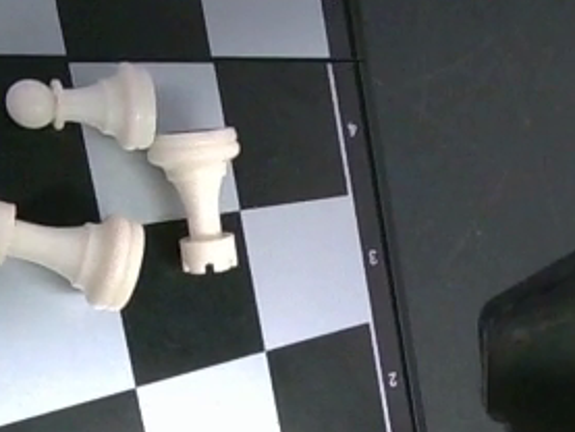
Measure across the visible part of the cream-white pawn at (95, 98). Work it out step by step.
Real size ≈ 2.3 cm
Edge pixels: (18, 82), (156, 112)
Size in the image = √((156 - 18)² + (112 - 82)²) = 141 px
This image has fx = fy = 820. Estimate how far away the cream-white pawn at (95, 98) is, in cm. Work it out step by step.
Depth = focal length × real size / size in the image = 820 × 2.3 / 141 = 13.4 cm
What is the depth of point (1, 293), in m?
0.144
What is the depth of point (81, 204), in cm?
15.3
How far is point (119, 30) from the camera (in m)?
0.158
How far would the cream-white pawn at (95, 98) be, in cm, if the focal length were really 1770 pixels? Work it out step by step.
Depth = focal length × real size / size in the image = 1770 × 2.3 / 141 = 28.9 cm
